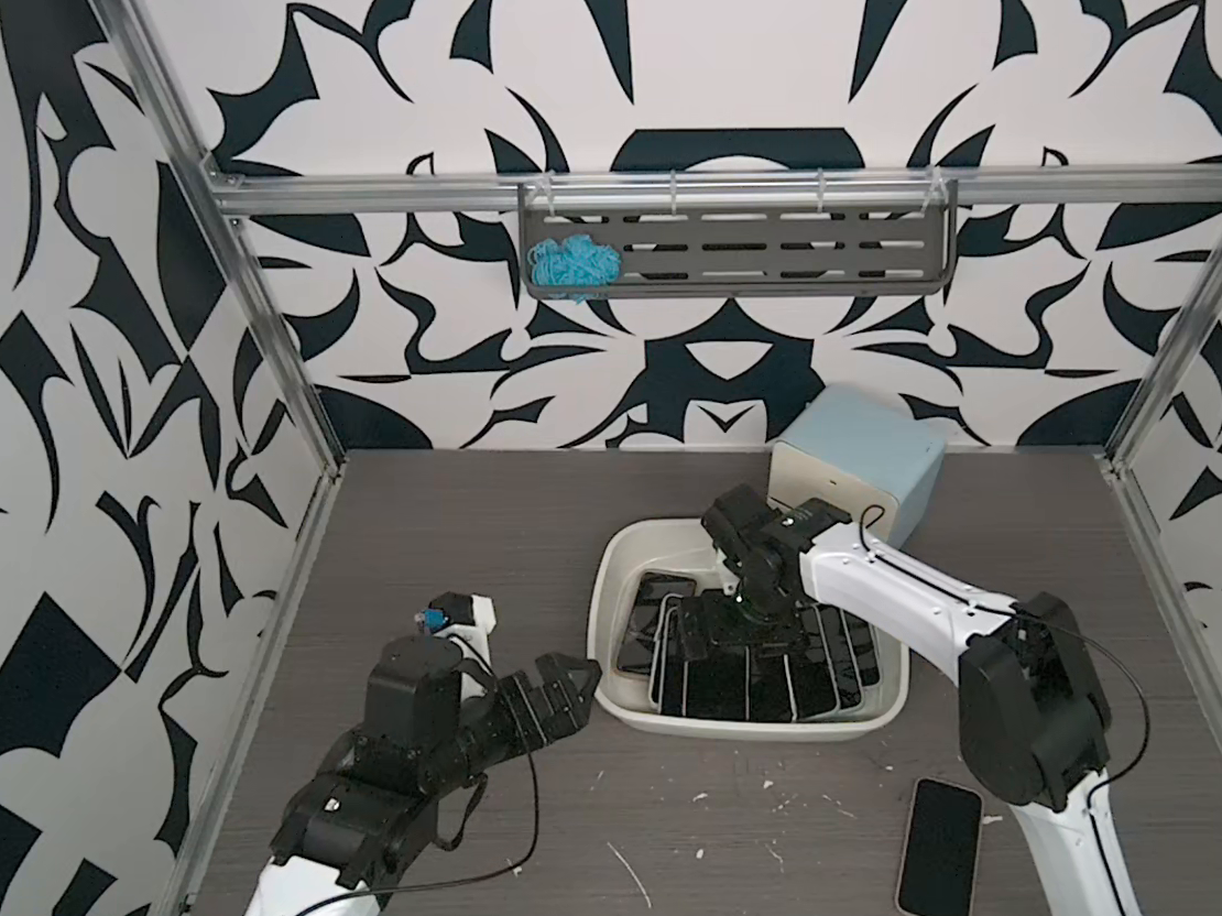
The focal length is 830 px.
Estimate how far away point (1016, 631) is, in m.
0.60
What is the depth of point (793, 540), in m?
0.71
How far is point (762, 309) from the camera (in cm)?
109.2
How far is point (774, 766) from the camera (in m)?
0.92
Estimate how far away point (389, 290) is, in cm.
106.0
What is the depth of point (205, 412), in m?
0.96
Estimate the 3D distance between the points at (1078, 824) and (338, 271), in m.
0.99
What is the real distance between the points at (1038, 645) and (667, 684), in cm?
43.9
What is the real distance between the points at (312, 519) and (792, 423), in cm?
70.8
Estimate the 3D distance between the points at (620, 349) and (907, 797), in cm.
67.0
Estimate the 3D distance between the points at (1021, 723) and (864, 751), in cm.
38.6
